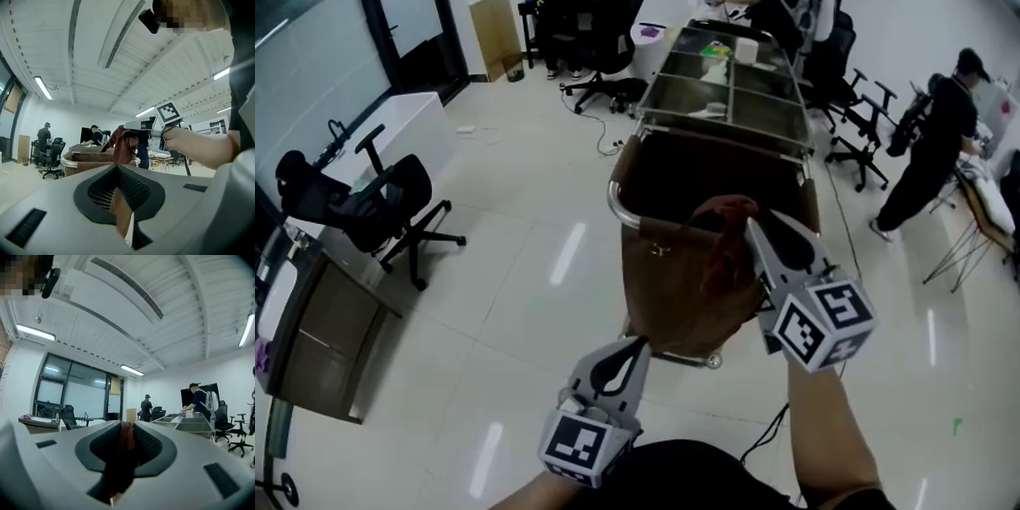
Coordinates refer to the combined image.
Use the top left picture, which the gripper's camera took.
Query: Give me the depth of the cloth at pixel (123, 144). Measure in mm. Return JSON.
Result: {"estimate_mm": 236}
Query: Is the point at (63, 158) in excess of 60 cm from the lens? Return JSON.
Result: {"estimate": false}
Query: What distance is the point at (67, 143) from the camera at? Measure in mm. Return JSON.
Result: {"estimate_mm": 2459}
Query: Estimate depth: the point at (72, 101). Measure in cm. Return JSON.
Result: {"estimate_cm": 254.2}
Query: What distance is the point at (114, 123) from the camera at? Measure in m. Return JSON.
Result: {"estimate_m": 3.883}
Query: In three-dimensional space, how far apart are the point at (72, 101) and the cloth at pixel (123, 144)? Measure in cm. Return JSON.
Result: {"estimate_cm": 344.8}
